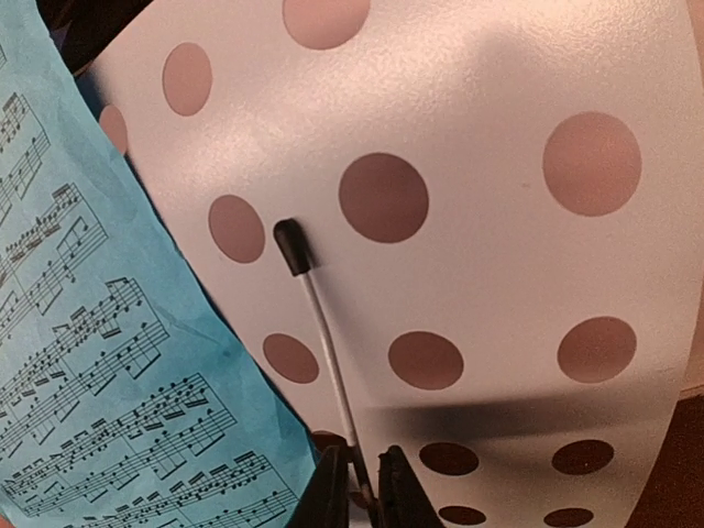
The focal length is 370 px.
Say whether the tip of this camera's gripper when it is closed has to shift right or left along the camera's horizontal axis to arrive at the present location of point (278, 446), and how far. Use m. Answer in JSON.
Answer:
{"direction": "left", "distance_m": 0.030}

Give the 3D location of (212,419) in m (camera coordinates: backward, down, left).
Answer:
(-0.115, 0.054, 0.050)

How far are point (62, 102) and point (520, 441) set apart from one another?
177 mm

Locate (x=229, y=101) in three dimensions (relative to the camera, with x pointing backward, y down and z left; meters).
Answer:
(-0.079, -0.038, 0.030)

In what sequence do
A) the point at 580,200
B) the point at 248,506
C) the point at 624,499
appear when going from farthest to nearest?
the point at 248,506
the point at 624,499
the point at 580,200

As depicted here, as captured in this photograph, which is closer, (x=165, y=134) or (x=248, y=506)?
(x=165, y=134)

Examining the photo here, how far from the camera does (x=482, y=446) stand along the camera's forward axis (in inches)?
3.78

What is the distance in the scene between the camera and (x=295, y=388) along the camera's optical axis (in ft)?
0.380

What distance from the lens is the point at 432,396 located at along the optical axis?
94 mm

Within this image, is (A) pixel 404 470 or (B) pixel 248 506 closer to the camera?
(A) pixel 404 470

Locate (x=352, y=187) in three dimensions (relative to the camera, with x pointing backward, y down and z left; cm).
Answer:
(-7.7, -1.5, 0.1)

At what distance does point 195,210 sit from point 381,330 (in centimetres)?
6.1

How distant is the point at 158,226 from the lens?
108 millimetres

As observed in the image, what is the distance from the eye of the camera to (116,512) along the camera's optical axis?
0.101 meters

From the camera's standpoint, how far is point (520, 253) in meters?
0.069

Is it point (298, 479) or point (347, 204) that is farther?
point (298, 479)

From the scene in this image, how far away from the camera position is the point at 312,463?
0.413ft

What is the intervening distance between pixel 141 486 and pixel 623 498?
0.558 ft

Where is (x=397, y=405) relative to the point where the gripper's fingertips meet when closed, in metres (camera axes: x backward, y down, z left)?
(-0.009, -0.014, -0.010)

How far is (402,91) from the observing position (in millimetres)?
65

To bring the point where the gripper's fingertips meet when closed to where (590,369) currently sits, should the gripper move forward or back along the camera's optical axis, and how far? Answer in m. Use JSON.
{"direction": "back", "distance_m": 0.019}

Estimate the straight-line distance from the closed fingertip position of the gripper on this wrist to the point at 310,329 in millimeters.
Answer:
40

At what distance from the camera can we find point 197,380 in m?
0.113

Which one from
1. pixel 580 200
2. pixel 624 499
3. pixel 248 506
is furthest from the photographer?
pixel 248 506

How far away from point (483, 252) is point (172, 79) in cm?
8.8

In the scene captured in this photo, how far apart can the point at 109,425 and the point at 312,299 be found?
9.0 cm

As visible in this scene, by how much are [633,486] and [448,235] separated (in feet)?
0.342
